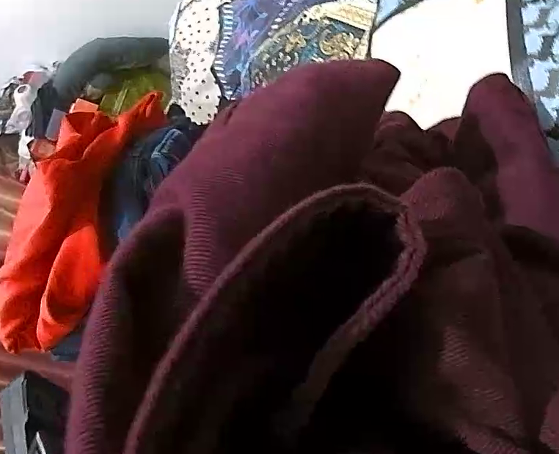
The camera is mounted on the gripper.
Which is farther away in this picture, the spot at pixel (24, 266) or the spot at pixel (526, 29)?
the spot at pixel (24, 266)
Could you estimate how far the spot at pixel (44, 339) is from the camera? Write numbers in words.
four hundred twenty-seven millimetres
What's the depth of the spot at pixel (532, 109) in this frame? Write numbers in words.
one hundred thirty-one millimetres
Say the depth of the spot at pixel (159, 36). Write numbers in words.
one thousand six hundred ninety-three millimetres
is the spot at pixel (436, 17) behind the spot at pixel (508, 86) depth-wise
yes
Give an estimate of the distance between the spot at pixel (436, 17) and the spot at pixel (159, 36). Write numbers in words.
one thousand seven hundred forty-seven millimetres
